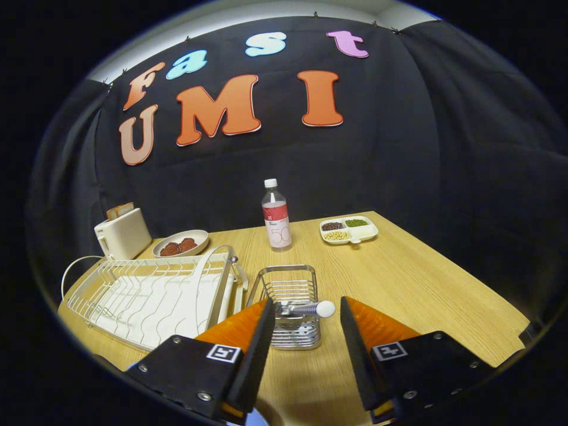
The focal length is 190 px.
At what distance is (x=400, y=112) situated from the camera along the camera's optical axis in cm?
55.7

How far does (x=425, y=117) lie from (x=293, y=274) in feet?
2.75

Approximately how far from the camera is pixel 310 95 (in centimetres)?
57.9

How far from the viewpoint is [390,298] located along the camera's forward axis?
0.24 meters

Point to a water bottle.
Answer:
[276,218]

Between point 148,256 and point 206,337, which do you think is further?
point 148,256

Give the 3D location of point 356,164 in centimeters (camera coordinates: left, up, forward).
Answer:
(-26.0, 20.8, 65.4)

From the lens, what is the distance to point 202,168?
66.9cm

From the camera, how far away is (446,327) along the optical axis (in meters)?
0.14

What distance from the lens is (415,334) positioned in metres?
0.07

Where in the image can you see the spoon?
(309, 308)

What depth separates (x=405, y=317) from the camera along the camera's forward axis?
0.19m

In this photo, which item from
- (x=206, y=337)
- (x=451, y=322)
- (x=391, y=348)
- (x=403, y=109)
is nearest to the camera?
(x=391, y=348)

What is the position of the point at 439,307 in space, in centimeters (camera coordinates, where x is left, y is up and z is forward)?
(-22.8, -16.2, 18.3)

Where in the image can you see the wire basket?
(289, 285)

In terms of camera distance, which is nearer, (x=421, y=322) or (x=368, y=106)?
(x=421, y=322)

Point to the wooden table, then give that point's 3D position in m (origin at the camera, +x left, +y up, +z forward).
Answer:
[424,296], at (-0.218, -0.150, 0.218)

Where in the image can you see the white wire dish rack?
(149,296)

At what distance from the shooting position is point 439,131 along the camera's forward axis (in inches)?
20.94

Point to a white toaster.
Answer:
(122, 234)

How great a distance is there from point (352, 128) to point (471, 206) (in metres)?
0.57

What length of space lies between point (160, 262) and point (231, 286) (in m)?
0.18

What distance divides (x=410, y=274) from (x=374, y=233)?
166 mm
